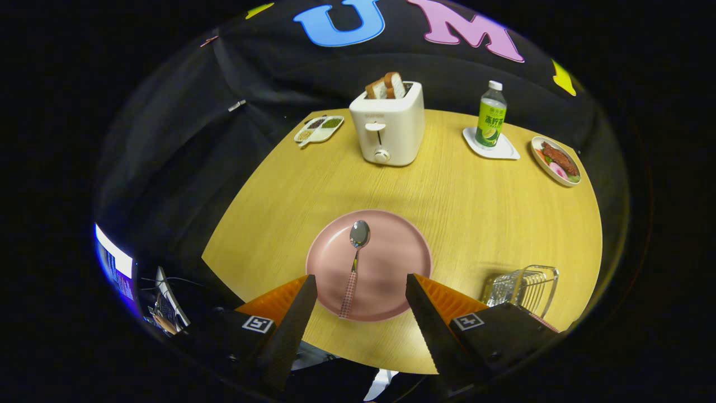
how far is it the point at (405, 204) to the pink plate near (400, 252)
I need it in cm. Just the number. 10
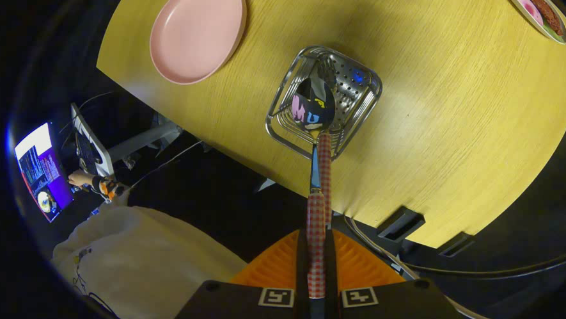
how far is it the fork near (325, 169) to the pink plate near (198, 31)
I need it in cm. Just the number. 31
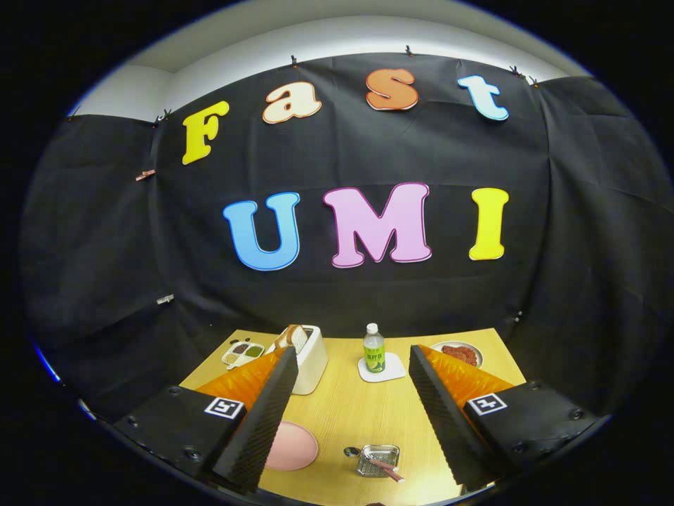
how far is it the wooden table near (349, 414) to the point at (230, 192)
I need it in cm. Just the number. 95
